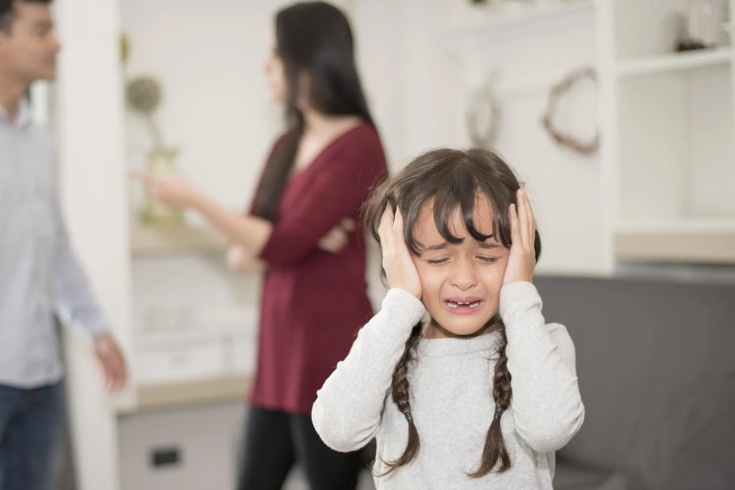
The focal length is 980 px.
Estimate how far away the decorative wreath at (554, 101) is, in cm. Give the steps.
Edges: (579, 68), (584, 155)
Physical size ≈ 29.5 cm
Apparent size = √((584 - 579)² + (155 - 68)²) = 87 px
Distance from the camera = focal length · physical size / apparent size = 980 · 29.5 / 87 = 332.3 cm
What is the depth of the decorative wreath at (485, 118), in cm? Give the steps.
Edges: (490, 79), (481, 148)
Physical size ≈ 25.8 cm
Apparent size = √((490 - 481)² + (148 - 79)²) = 70 px
Distance from the camera = focal length · physical size / apparent size = 980 · 25.8 / 70 = 361.2 cm
